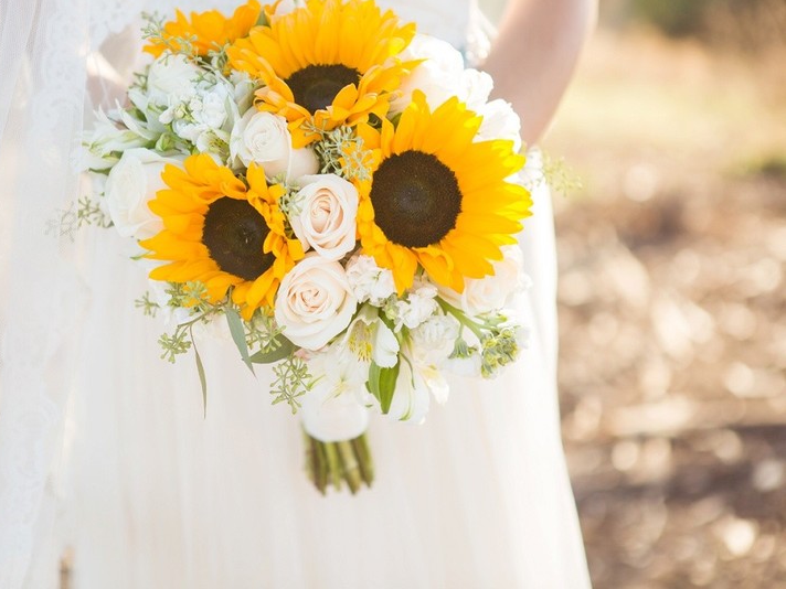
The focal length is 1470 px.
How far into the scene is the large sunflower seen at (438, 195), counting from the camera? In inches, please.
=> 37.0
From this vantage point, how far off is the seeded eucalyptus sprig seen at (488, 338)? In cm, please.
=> 96.2
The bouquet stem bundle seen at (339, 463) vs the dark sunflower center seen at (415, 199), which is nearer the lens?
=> dark sunflower center
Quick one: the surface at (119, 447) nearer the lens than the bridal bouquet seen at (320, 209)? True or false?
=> false
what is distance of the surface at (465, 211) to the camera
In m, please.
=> 0.941
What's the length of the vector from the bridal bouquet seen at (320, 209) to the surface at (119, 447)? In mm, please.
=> 403
